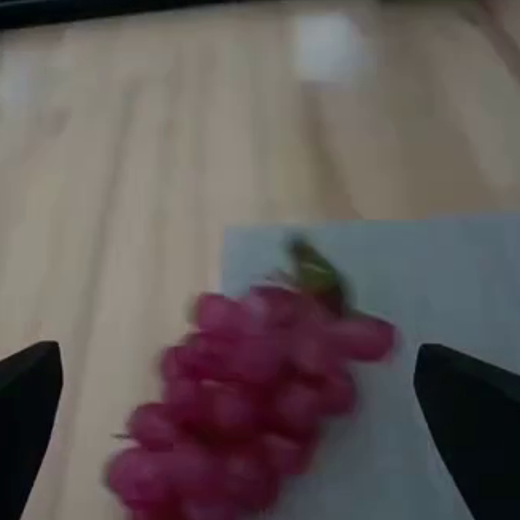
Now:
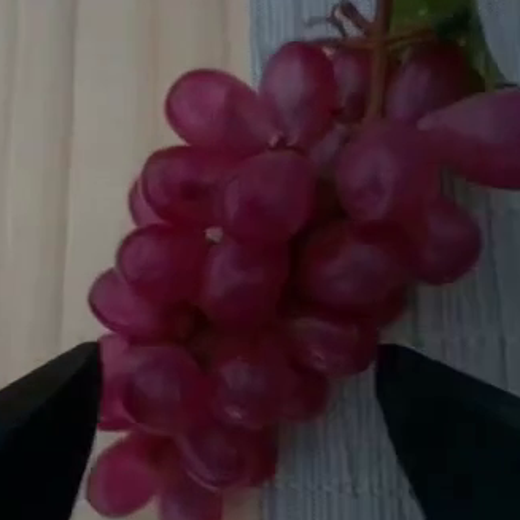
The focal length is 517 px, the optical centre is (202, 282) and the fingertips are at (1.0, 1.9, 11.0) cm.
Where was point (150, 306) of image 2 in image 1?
[172, 426]
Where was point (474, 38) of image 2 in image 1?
[343, 295]
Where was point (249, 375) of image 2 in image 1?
[241, 466]
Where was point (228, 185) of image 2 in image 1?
[230, 354]
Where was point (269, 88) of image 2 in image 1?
[249, 307]
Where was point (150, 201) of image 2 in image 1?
[180, 362]
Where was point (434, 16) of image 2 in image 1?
[327, 284]
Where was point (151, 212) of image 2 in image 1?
[180, 368]
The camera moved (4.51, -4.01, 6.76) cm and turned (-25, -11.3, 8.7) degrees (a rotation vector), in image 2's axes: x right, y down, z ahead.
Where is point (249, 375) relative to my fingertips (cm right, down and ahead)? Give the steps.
In image 1: (241, 466)
Lens distortion: small
Corrected for the turn = (241, 466) rotated by (25, 11.3, -8.7) degrees = (353, 220)
Parallax in y = 220 − 375 = -155 px
Pixels from centre = 220 − 282 = -62 px
Depth = (focal length × move down − pixels from centre × move ahead) / parallax = (517 × (-4.01) − (-62) × 6.76) / (-155) = (-2073.17 − (-419.12)) / (-155) = -1654.05 / (-155) = 10.7 cm
Right of the camera = (x − centre x) × depth / focal length = (249 − 202) × 10.7 / 517 = 1.0 cm
Down from the camera = (y − centre y) × depth / focal length = (375 − 282) × 10.7 / 517 = 1.9 cm
From the fingertips = (right, down, depth) − fingertips = (1.0, 1.9, 10.7) − (1.0, 1.9, 11.0) = (0.0, 0.0, -0.3) cm
Between the fingers? yes
